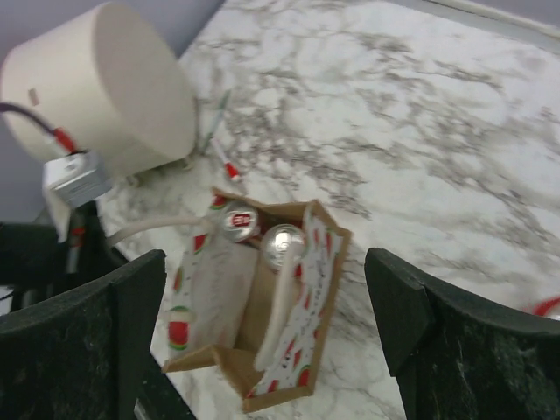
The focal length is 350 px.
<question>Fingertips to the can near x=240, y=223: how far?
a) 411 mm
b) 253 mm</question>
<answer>b) 253 mm</answer>
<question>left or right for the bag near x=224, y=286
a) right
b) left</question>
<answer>b) left</answer>
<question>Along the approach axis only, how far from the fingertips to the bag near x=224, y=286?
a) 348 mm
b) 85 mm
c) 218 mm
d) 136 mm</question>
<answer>d) 136 mm</answer>
